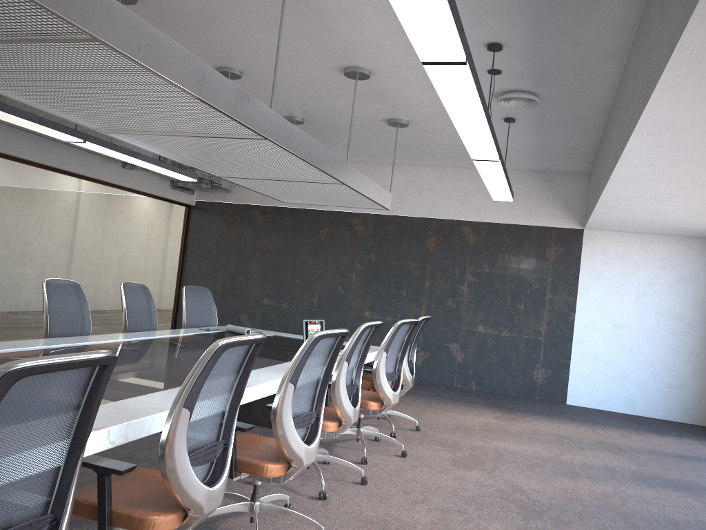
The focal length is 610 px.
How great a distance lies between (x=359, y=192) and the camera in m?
6.02

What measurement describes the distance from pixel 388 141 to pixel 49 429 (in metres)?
7.08

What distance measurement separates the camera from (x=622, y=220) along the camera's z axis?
25.0 ft

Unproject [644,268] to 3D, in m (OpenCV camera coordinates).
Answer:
(4.10, 0.05, 8.60)

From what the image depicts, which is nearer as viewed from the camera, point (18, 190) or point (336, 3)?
point (336, 3)

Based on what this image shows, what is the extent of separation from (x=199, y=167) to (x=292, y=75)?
1.29 m

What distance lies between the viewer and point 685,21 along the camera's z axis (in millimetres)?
2397

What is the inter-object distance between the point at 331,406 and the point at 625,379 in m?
4.44

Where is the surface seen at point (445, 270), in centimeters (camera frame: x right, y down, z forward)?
(142, 8, 946)

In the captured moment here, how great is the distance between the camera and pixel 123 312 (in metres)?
5.75

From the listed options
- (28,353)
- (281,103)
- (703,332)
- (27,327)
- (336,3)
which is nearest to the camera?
(28,353)

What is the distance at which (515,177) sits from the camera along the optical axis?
9222 mm

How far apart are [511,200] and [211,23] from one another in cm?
345

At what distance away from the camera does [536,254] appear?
906 cm

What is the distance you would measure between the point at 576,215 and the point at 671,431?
316 cm

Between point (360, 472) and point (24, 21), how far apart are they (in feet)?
11.0

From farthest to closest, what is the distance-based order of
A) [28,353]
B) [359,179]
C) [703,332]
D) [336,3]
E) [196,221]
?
[196,221] > [703,332] > [359,179] > [336,3] > [28,353]

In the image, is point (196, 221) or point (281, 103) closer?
point (281, 103)

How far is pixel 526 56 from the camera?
4886 millimetres

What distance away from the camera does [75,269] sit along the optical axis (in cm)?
845

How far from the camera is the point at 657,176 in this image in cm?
498

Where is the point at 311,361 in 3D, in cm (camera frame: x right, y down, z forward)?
(-22, 51, 324)

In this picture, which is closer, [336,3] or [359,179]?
[336,3]
